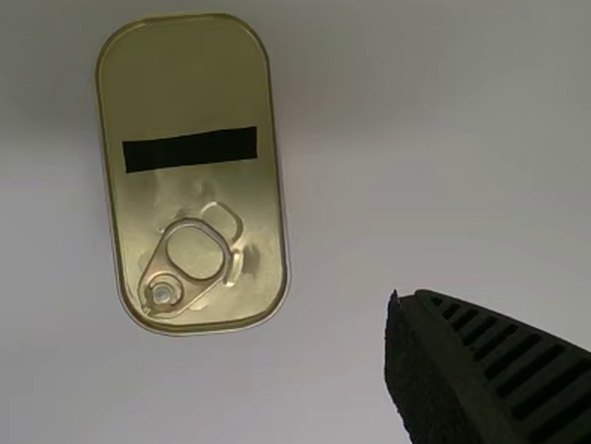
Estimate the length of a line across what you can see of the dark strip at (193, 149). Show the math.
Actual size: about 4.2 cm
Opposite edges: (125, 157), (255, 142)
Size in the image = sqrt((255 - 125)^2 + (157 - 142)^2) = 131 px
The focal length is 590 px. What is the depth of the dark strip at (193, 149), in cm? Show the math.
Depth = focal length * actual size / size in the image = 590 * 4.2 / 131 = 18.9 cm
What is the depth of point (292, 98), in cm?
23.4
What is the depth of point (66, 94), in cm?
23.2
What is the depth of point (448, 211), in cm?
24.0
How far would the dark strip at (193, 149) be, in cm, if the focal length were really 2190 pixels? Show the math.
Depth = focal length * actual size / size in the image = 2190 * 4.2 / 131 = 70.2 cm
